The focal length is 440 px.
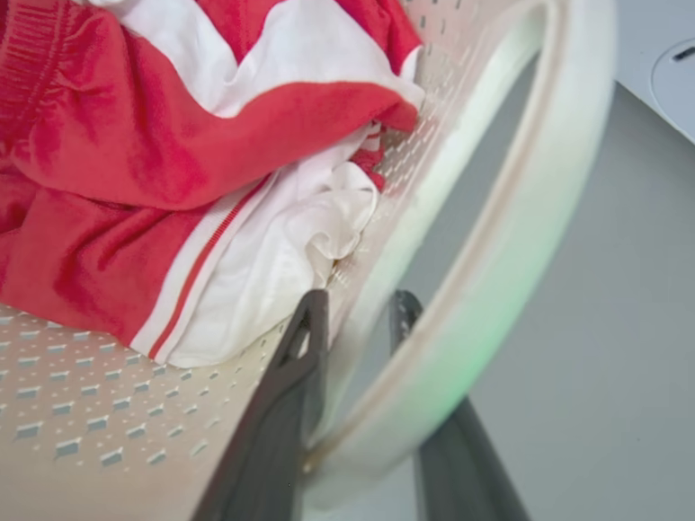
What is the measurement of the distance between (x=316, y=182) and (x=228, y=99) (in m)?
0.050

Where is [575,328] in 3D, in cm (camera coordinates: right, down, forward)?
(13.3, 4.0, 25.6)

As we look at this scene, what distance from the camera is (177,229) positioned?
195mm

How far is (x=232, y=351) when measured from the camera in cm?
19.4

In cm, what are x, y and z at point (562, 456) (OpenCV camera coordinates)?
(12.7, 11.6, 25.6)

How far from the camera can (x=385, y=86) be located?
0.184 metres

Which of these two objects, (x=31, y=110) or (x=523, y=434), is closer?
(x=31, y=110)

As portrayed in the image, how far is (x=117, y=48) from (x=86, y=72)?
18mm

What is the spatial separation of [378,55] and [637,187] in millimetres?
173

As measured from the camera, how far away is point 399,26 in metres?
0.203

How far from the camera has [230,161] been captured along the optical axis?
18.1cm

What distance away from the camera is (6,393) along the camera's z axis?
16.3 cm

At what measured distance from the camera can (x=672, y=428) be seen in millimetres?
255

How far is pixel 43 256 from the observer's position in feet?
0.626

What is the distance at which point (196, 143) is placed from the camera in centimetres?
18.0

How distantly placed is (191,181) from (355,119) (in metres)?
0.073

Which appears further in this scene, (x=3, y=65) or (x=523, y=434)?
(x=523, y=434)

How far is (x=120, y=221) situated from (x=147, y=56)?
0.229 feet

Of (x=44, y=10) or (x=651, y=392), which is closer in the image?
(x=44, y=10)

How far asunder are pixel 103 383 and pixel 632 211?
0.288m

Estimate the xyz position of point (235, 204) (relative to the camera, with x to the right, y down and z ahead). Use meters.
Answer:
(-0.050, -0.025, 0.196)
